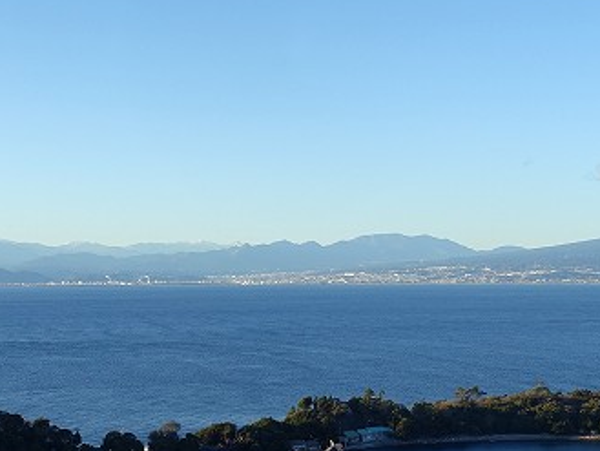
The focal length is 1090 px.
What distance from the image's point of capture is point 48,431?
4874cm

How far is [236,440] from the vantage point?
47554 mm

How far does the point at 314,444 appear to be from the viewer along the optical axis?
4911 centimetres

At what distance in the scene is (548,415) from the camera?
182ft

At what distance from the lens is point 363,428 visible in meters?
54.5

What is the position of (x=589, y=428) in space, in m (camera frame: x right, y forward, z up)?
(14.47, 53.47, -10.11)

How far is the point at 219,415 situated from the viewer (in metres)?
68.7

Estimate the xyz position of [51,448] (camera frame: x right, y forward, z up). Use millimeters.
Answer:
(-10186, 45936, -9212)

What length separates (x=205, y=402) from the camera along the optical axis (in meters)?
75.1

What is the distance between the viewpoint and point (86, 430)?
211 ft

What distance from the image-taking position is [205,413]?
69.6 m

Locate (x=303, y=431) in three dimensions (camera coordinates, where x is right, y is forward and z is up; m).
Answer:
(0.22, 50.43, -9.53)

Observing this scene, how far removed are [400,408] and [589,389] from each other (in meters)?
17.8
